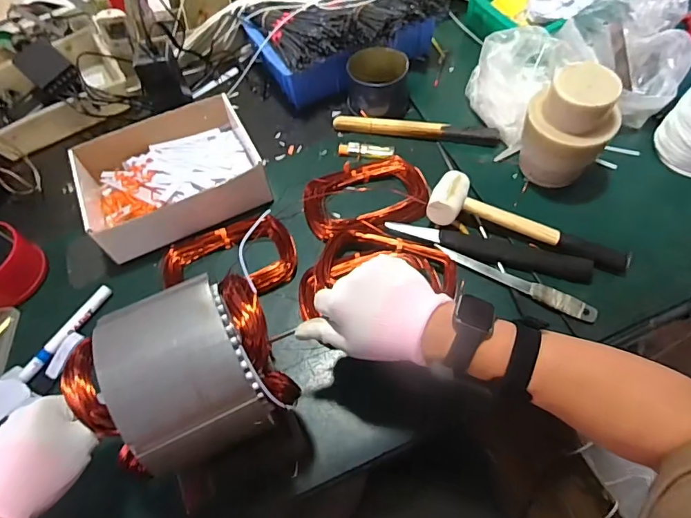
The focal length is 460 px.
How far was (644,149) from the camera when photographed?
702 mm

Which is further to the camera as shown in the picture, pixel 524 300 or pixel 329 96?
pixel 329 96

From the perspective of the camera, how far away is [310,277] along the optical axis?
1.960 feet

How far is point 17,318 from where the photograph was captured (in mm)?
620

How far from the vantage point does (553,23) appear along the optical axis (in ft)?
2.447

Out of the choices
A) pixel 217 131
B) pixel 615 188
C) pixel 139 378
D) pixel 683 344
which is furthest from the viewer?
pixel 683 344

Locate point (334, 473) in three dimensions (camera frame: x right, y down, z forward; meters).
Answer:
(-0.012, 0.237, 0.506)

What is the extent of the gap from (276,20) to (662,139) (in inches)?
24.98

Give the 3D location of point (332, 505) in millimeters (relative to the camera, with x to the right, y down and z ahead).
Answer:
(-19, 352, 655)

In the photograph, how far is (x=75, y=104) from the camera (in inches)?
29.09

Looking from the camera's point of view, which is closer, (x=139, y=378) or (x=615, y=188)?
(x=139, y=378)

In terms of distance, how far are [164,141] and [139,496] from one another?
503mm

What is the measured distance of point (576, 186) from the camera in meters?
0.673

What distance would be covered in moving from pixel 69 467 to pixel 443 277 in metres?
0.447

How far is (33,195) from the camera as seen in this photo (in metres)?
0.728

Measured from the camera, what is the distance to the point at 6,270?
595mm

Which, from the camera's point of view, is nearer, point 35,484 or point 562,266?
point 35,484

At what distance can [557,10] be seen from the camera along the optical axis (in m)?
0.752

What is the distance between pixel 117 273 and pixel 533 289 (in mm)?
564

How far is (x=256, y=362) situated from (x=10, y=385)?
395 millimetres

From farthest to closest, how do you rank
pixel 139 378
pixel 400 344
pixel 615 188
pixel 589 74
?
pixel 615 188, pixel 589 74, pixel 400 344, pixel 139 378

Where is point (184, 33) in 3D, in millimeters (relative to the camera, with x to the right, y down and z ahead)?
(-277, -388, 788)

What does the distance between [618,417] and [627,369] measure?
0.040 m
